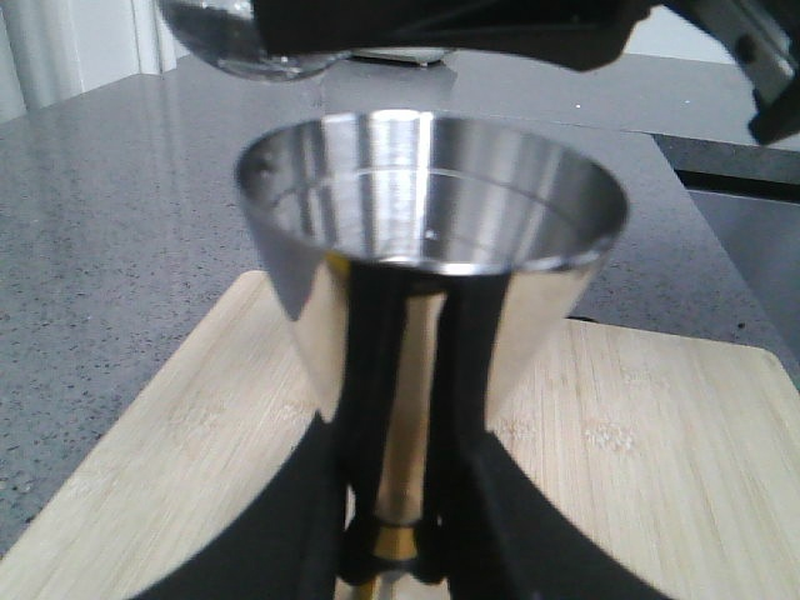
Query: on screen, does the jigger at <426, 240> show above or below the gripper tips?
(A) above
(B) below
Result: (A) above
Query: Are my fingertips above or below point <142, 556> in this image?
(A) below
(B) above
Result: (B) above
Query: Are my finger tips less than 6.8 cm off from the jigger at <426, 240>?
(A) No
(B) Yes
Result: (B) Yes
